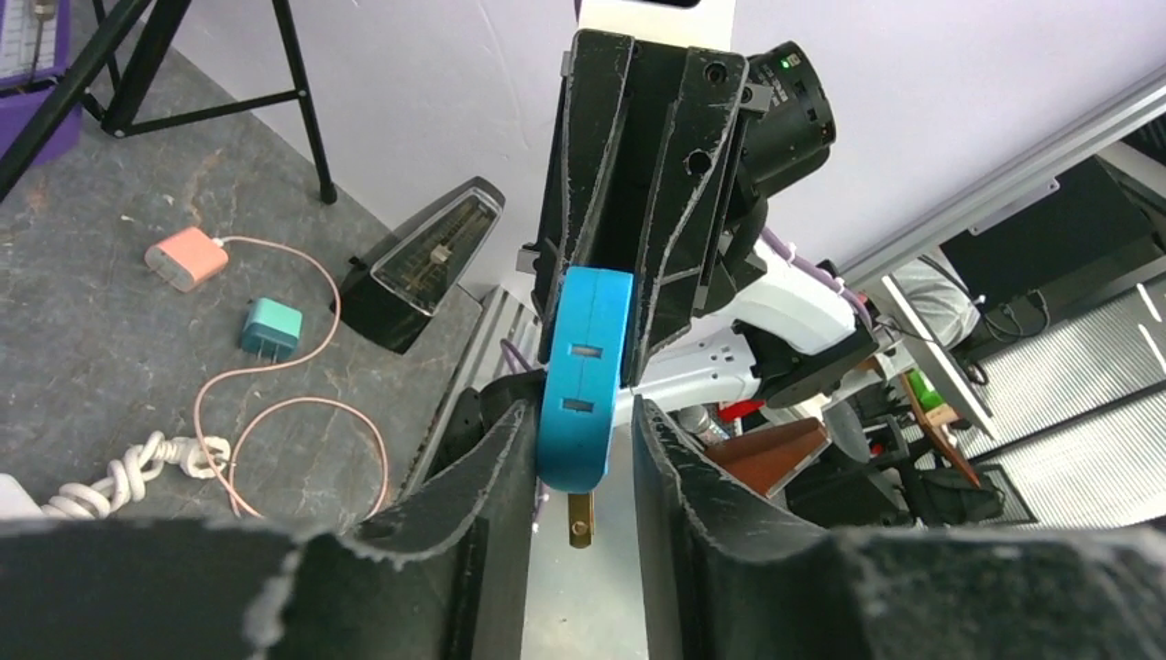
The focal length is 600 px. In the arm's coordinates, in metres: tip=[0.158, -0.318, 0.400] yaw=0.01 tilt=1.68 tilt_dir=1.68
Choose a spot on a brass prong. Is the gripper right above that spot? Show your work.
Brass prong: pixel (580, 502)
Spot straight below the gripper: (584, 405)
Error right in the picture ≈ 0.014 m
Error up in the picture ≈ -0.013 m
Picture right, in the arm's axes = (cos(yaw), sin(yaw)) = (cos(0.01), sin(0.01)) = (1.000, 0.010)
Picture up, in the arm's axes = (-sin(yaw), cos(yaw)) = (-0.010, 1.000)
Move = error right × picture right + error up × picture up = 0.014 × (1.000, 0.010) + (-0.013) × (-0.010, 1.000) = (0.014, -0.013) m
Target = tip + move = (0.158, -0.318) + (0.014, -0.013) = (0.172, -0.331) m
Length of the move = √(0.014² + (-0.013)²) = 0.019 m
Lined up (within 0.02 m)? 0.019 < 0.02, so yes
